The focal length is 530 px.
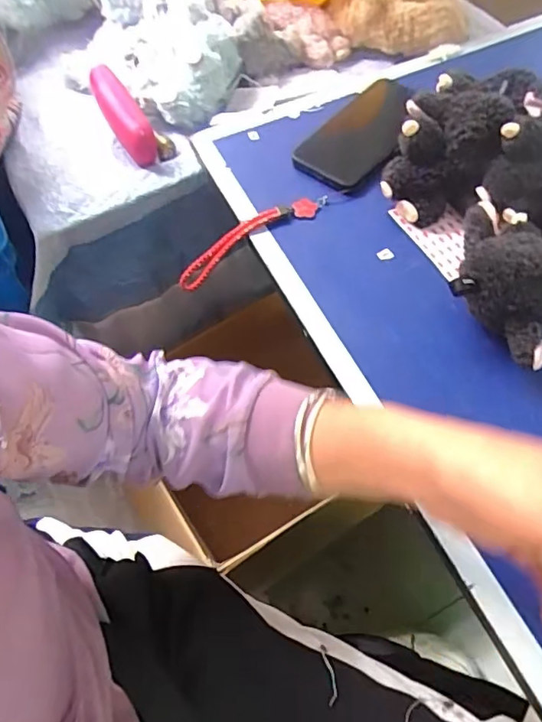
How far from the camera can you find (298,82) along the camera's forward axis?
64.4cm

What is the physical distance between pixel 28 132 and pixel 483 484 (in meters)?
0.61

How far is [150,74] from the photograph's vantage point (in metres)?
0.60

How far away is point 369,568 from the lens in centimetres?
82.8

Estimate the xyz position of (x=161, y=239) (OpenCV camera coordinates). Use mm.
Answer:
(-128, -142, 613)

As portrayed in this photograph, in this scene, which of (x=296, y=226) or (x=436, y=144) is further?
(x=296, y=226)

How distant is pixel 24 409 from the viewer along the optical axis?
0.27 m

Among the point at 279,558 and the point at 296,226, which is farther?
the point at 279,558

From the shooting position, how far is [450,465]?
0.27 meters

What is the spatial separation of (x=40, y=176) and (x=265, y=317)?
0.34 meters

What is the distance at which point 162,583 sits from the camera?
0.44 m

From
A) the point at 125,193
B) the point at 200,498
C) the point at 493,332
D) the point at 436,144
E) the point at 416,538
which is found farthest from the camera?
the point at 200,498

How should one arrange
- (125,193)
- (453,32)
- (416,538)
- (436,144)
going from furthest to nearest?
(416,538) → (453,32) → (125,193) → (436,144)

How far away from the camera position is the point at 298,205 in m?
0.50

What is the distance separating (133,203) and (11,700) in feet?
1.50

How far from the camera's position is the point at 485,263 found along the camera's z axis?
39.3cm

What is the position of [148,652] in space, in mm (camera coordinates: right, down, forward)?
(-90, 213, 385)

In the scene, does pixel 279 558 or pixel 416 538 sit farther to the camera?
pixel 416 538

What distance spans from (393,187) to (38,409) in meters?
0.36

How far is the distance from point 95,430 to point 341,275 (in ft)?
0.85

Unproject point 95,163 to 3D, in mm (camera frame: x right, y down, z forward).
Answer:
(-195, -219, 584)

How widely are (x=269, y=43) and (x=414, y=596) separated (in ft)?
2.58

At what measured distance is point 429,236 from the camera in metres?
0.49
